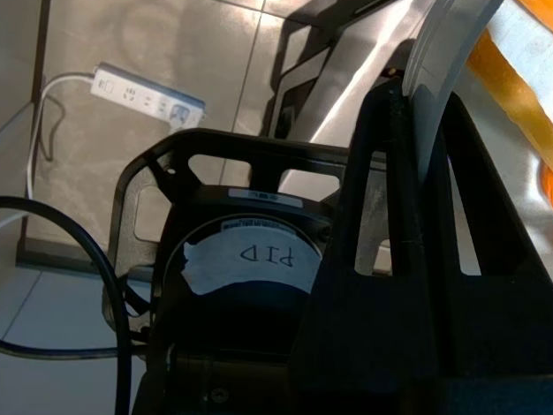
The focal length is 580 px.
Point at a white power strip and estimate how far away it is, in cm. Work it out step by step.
Pixel: (119, 86)
Edges: (94, 78), (201, 120)
Span in pixels = √((201 − 94)² + (120 − 78)²) = 115 px
Actual span ≈ 21.2 cm
Distance = focal length × actual span / span in pixels = 580 × 21.2 / 115 = 106.9 cm
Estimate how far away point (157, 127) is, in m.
1.173
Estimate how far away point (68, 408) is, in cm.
93.6
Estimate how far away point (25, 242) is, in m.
1.213
